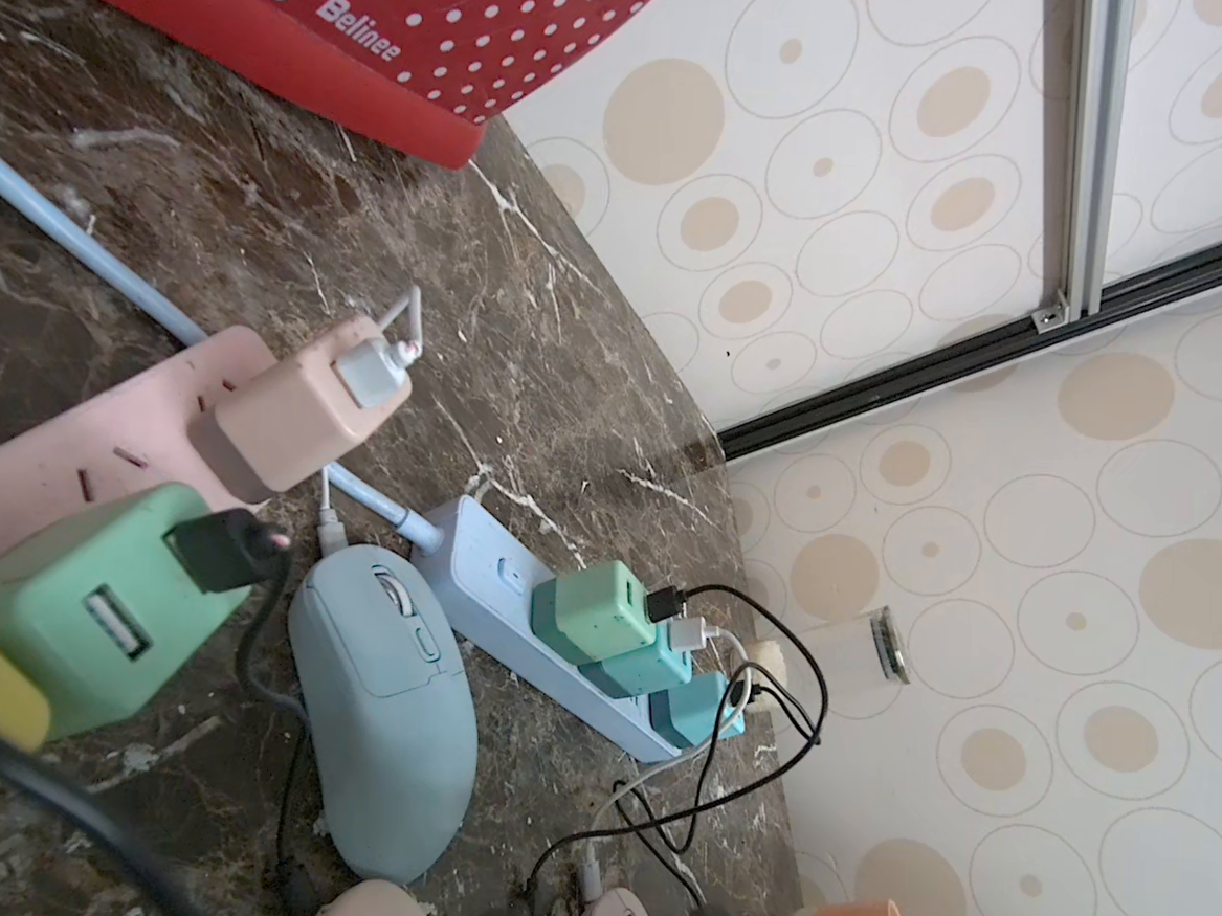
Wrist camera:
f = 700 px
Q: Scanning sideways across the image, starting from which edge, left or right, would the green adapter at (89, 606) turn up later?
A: right
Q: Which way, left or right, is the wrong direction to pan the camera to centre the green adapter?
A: right
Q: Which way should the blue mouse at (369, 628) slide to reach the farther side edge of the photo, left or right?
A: right
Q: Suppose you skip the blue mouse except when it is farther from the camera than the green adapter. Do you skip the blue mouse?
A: no
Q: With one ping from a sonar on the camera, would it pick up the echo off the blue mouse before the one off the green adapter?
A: no
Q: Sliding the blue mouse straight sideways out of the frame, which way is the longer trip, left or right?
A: right
